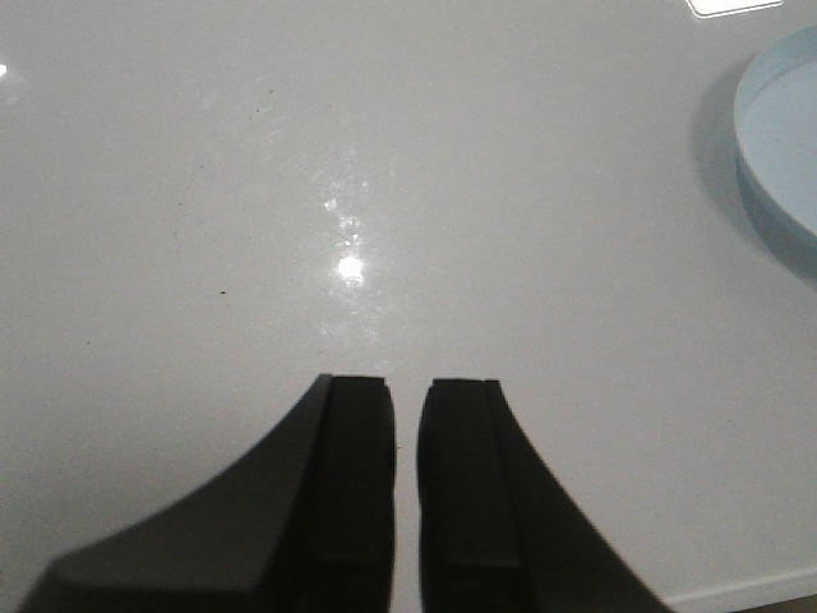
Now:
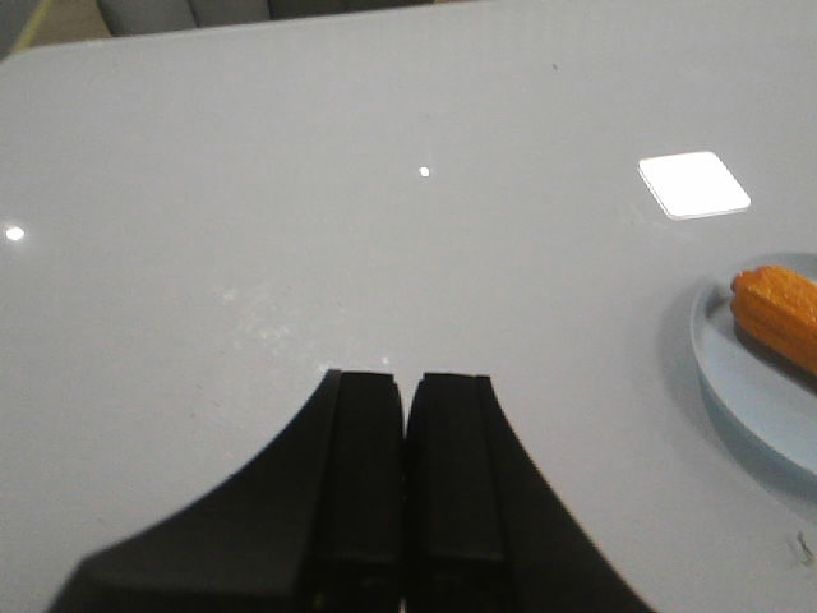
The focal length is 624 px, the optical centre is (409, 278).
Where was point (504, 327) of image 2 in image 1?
[519, 134]
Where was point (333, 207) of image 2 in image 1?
out of view
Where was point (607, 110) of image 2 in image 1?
out of view
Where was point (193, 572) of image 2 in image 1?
on the gripper
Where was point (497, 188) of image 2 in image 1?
out of view
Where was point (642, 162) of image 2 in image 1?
out of view
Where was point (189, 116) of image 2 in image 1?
out of view
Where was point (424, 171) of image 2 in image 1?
out of view
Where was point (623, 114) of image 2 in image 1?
out of view
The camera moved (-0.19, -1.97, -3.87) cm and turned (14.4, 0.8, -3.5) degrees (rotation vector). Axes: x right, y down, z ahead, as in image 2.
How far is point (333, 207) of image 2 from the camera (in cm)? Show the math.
Same point in image 1: out of view, so can't triangulate
Estimated depth ≈ 53.7 cm
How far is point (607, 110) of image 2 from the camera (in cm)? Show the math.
Same point in image 1: out of view, so can't triangulate
Estimated depth ≈ 62.4 cm
